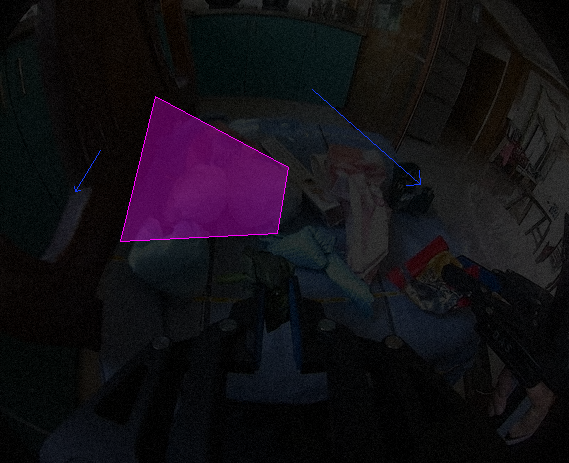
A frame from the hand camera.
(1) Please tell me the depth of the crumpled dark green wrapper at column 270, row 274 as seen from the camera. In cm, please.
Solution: 11 cm.
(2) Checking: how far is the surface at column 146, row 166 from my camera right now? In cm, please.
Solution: 18 cm.
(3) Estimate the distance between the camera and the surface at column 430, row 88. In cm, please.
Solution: 123 cm.
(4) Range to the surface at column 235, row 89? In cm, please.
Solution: 146 cm.
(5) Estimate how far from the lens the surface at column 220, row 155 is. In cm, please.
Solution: 23 cm.
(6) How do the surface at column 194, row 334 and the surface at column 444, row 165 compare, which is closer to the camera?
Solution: The surface at column 194, row 334.
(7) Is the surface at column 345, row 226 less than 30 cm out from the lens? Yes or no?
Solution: Yes.
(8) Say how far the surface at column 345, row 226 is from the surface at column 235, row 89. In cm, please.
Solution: 170 cm.
